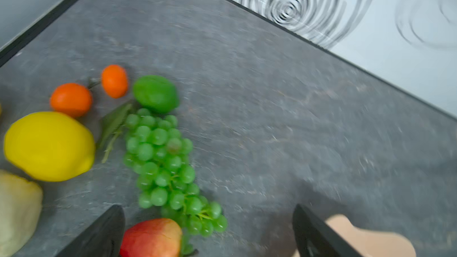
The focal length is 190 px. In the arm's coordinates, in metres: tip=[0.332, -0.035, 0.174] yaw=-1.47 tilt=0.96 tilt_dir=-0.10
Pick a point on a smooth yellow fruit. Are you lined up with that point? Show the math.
Smooth yellow fruit: at (47, 142)
Where the gripper would land if it went straight down: (174, 211)
Offset right in the image ≈ -0.134 m
Offset up in the image ≈ 0.059 m
Image right, in the arm's axes = (cos(yaw), sin(yaw)) = (cos(-1.47), sin(-1.47)) = (0.101, -0.995)
Image up, in the arm's axes = (-sin(yaw), cos(yaw)) = (0.995, 0.101)
Move = offset right × image right + offset up × image up = -0.134 × (0.101, -0.995) + 0.059 × (0.995, 0.101) = (0.045, 0.139) m
Target = tip + move = (0.332, -0.035) + (0.045, 0.139) = (0.377, 0.104) m
Distance to move = √(0.045² + 0.139²) = 0.146 m
Lined up (within 0.02 m)? 0.146 ≥ 0.02, so no
